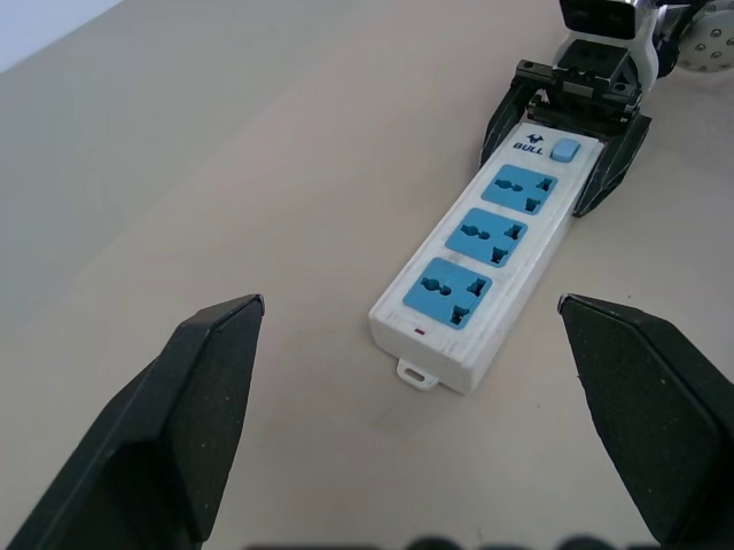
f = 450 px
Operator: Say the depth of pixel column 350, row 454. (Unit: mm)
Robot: Around 216 millimeters.
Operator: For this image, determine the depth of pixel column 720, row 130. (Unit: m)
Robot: Its depth is about 0.303 meters.
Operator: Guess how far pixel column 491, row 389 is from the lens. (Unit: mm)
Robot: Approximately 224 millimeters.
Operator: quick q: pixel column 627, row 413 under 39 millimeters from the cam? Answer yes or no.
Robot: no
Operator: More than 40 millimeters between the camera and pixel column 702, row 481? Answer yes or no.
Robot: yes
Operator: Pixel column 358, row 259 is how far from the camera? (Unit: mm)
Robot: Around 286 millimeters.
